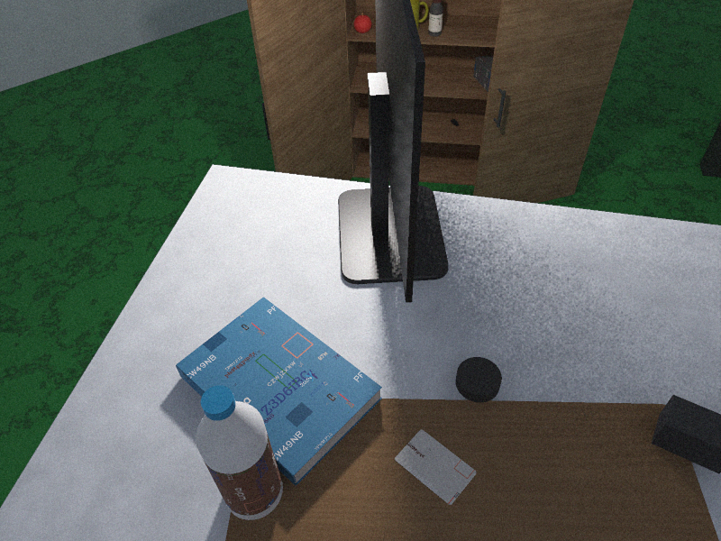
Compute the depth of the bottle at column 238, row 454 in camera coordinates. A rough figure will do. -> That's 23 inches.
Determine whether the book at column 285, row 384 is located at a distance greater than 70 inches from the camera. Answer yes or no. -> No
Depth reading at the cap at column 479, row 380? A rough figure will do. -> 31 inches, roughly.
what depth is the monitor at column 397, row 161 at
A rough figure will do. -> It's about 29 inches away.
